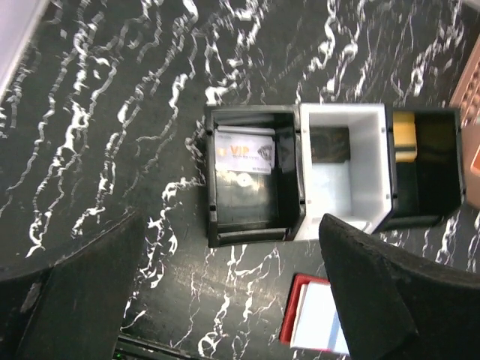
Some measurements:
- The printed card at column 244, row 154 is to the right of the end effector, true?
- yes
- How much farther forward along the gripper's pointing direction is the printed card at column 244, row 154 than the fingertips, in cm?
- 22.6cm
